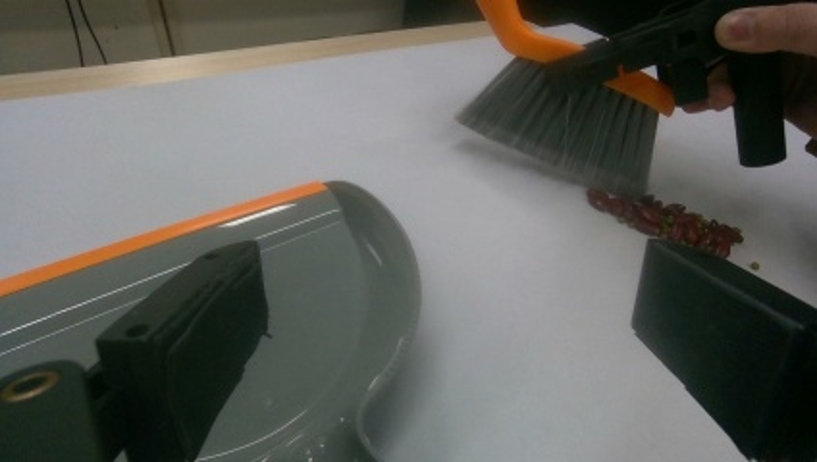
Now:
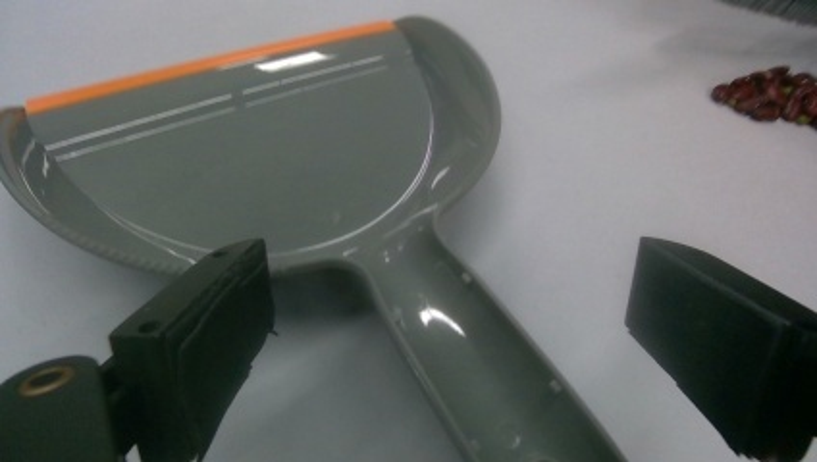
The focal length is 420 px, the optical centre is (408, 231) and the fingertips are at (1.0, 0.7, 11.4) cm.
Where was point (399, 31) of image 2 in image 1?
[329, 191]
